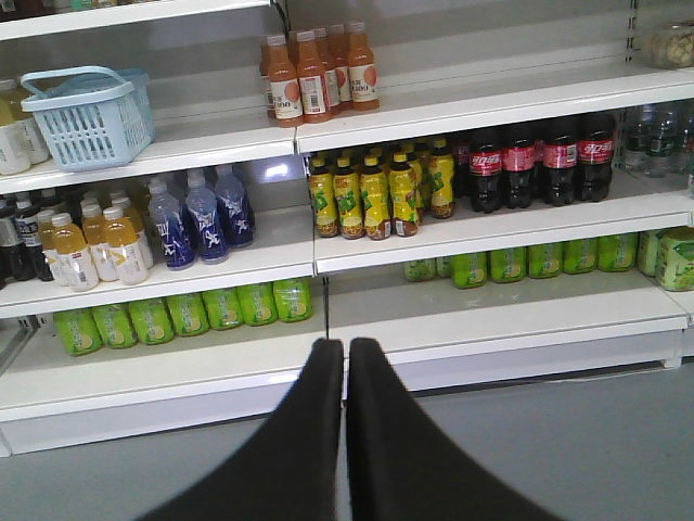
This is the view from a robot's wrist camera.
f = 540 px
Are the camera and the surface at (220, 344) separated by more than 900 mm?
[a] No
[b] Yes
b
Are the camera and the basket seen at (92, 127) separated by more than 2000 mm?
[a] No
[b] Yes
a
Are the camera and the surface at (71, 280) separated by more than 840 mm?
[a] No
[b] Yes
b
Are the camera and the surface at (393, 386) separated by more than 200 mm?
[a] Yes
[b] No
b
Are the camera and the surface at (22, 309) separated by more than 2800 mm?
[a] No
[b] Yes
a
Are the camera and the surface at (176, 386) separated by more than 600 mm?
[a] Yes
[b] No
a
